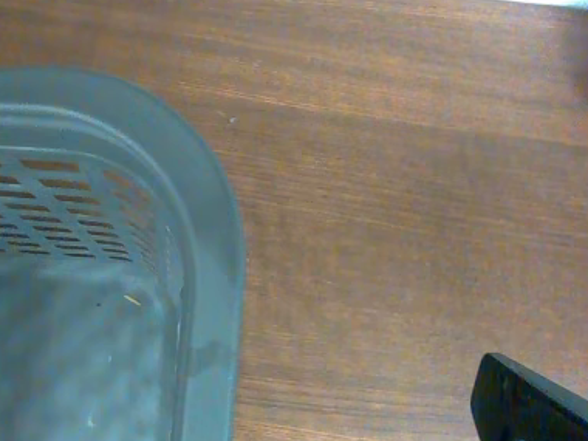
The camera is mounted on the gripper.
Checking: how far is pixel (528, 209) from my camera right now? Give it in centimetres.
49.0

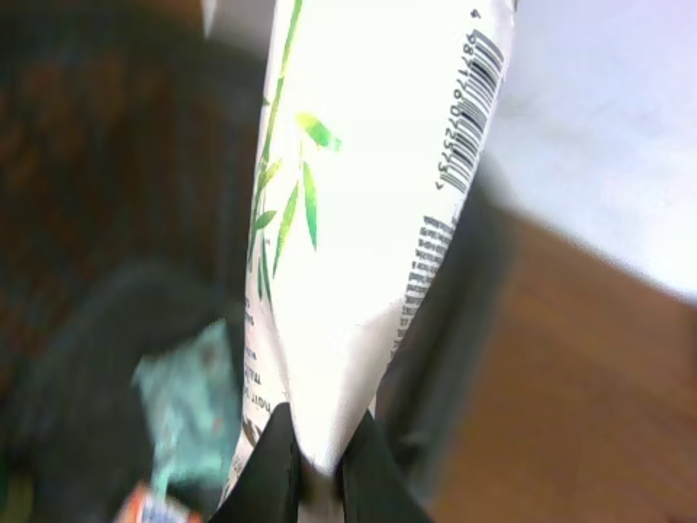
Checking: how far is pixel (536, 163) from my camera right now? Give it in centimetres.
56.9

